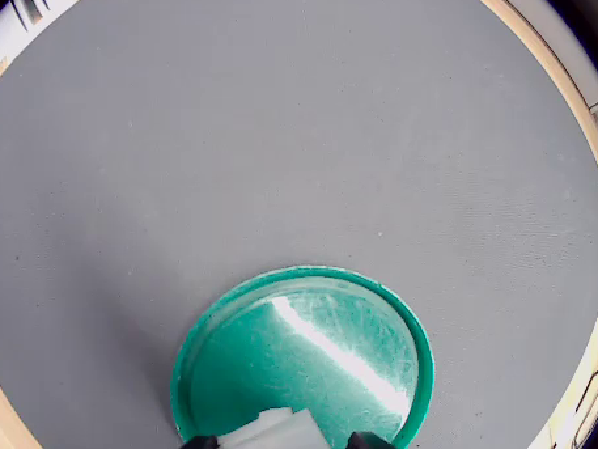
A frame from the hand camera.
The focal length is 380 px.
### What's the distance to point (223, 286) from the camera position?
0.111 m

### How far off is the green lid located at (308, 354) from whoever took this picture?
0.108 m

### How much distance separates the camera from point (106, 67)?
0.121 m

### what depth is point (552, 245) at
0.131 m

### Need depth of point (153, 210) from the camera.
0.113 m

